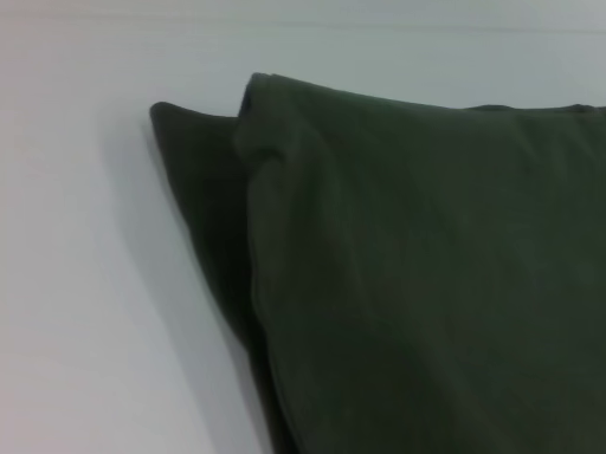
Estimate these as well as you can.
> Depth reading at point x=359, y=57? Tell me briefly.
Approximately 42cm.
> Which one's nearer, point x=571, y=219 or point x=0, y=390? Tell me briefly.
Point x=0, y=390 is closest.
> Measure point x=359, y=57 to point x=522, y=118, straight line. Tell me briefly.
10cm
